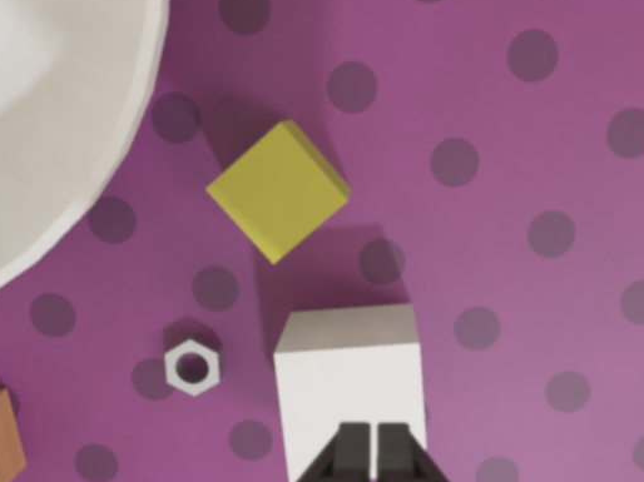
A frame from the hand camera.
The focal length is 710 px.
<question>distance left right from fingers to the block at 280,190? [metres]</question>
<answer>0.025 metres left, roughly.</answer>
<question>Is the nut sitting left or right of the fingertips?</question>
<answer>left</answer>
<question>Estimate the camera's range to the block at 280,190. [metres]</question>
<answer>Maybe 0.188 metres.</answer>
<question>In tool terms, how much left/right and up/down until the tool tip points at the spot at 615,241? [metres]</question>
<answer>0.073 metres right and 0.027 metres up, then it's aligned.</answer>
